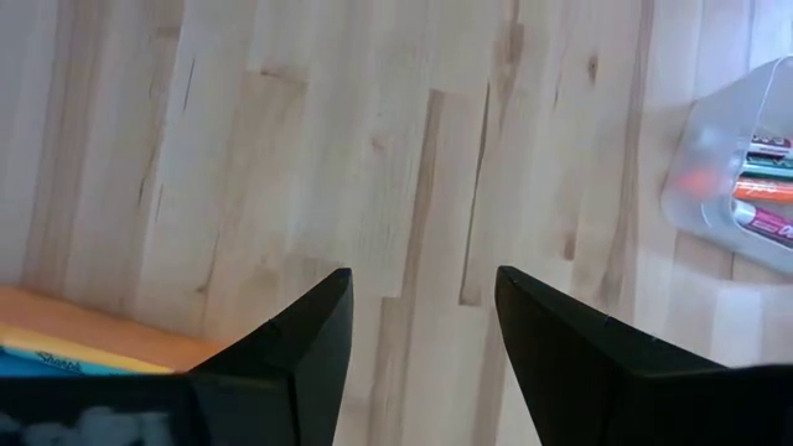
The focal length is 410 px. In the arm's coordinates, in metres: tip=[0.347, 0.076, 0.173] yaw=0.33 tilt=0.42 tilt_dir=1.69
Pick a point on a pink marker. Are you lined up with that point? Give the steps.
Pink marker: at (766, 223)
Where the gripper would land: (384, 260)
Offset right in the picture ~ 0.307 m
Offset up in the picture ~ 0.030 m
Picture right, in the arm's axes = (cos(yaw), sin(yaw)) = (cos(0.33), sin(0.33)) = (0.946, 0.324)
Picture up, in the arm's axes = (-sin(yaw), cos(yaw)) = (-0.324, 0.946)
Move = offset right * picture right + offset up * picture up = 0.307 * (0.946, 0.324) + 0.030 * (-0.324, 0.946) = (0.281, 0.128) m
New position = tip + move = (0.347, 0.076) + (0.281, 0.128) = (0.628, 0.204) m
Length of the move = sqrt(0.281**2 + 0.128**2) = 0.309 m
Lined up (within 0.02 m)? 0.309 >= 0.02, so no
